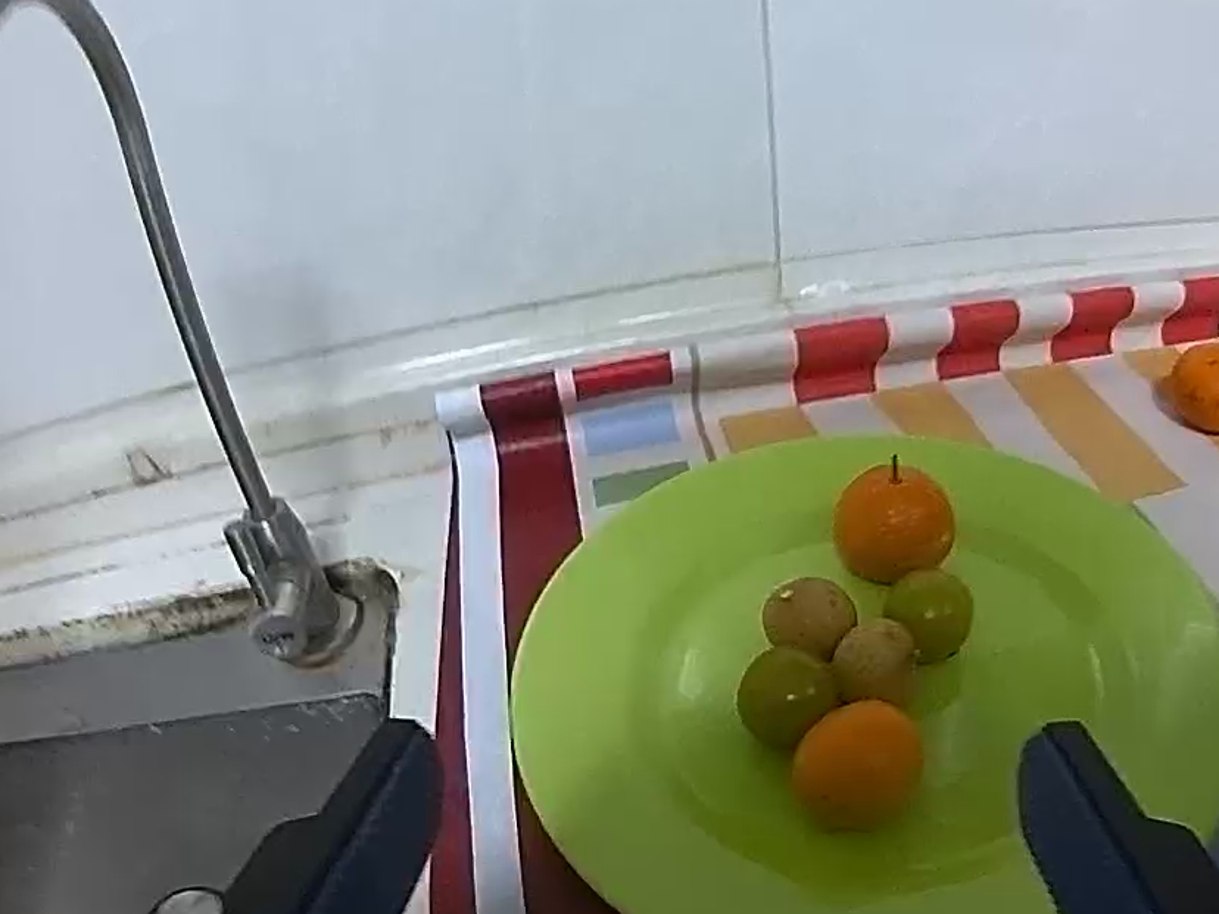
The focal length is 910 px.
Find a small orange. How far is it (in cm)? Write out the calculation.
Pixel: (851, 771)
Opposite edges: (792, 765), (920, 765)
Apparent size = 920 - 792 = 128 px
Actual size ~ 3.3 cm
Distance from the camera = focal length * actual size / apparent size = 910 * 3.3 / 128 = 23.5 cm
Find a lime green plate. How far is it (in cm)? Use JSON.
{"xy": [647, 779], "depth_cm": 23.9}
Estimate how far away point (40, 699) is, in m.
0.304
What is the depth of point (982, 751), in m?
0.247
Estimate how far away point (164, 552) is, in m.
0.359
